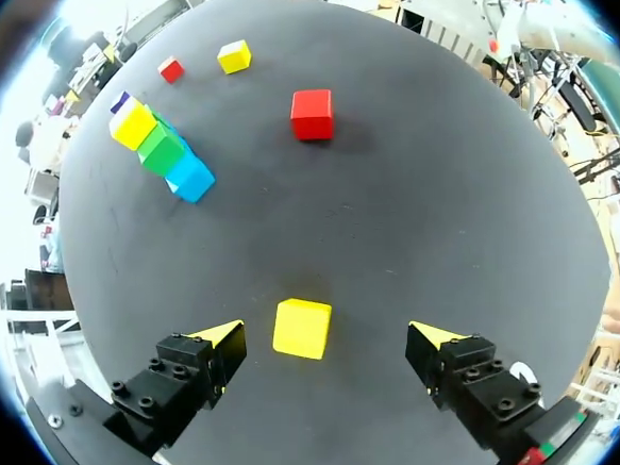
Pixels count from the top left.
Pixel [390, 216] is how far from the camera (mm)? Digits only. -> 154
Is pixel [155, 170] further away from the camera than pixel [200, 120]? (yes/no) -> No
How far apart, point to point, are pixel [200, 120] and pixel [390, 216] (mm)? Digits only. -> 217
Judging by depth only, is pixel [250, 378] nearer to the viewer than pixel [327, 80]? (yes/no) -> Yes
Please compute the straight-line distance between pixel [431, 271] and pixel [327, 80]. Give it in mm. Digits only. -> 201
